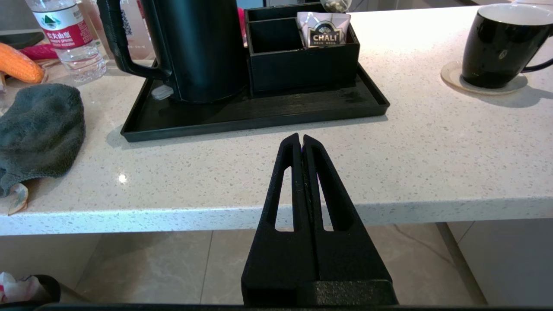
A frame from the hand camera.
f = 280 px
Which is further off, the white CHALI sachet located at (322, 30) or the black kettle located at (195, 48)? My answer is the white CHALI sachet.
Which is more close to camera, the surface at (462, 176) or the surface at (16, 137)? The surface at (462, 176) is closer to the camera.
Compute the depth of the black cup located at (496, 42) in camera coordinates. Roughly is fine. Somewhere near 37 cm.
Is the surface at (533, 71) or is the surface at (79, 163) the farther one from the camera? It's the surface at (533, 71).
